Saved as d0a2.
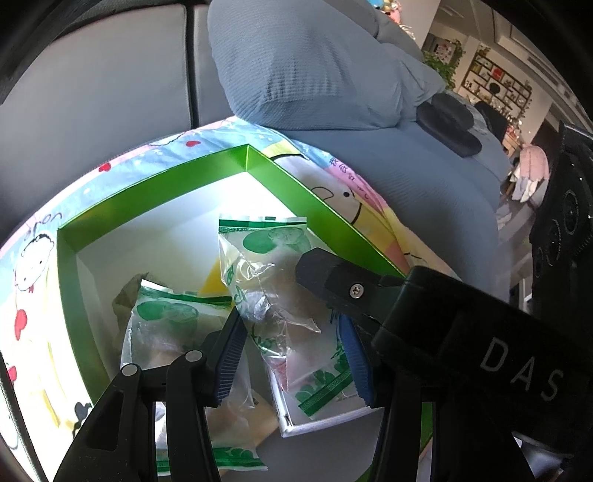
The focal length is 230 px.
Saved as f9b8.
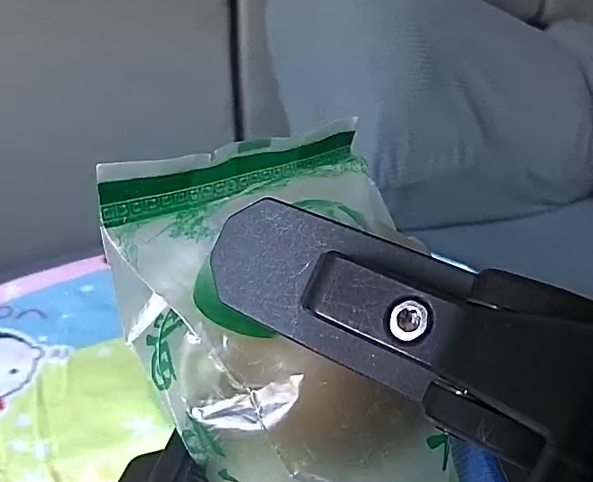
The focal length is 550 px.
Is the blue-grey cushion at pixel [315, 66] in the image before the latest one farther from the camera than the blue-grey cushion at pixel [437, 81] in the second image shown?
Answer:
no
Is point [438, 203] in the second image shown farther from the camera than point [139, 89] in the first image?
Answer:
yes
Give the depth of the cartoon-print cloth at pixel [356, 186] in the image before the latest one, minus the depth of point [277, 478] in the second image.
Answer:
0.214 m
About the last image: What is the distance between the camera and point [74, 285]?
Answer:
roughly 0.491 m
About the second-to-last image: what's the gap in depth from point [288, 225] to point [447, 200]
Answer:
roughly 0.285 m
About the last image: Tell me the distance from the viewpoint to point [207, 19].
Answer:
roughly 0.638 m
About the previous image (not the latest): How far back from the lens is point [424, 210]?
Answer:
roughly 0.343 m
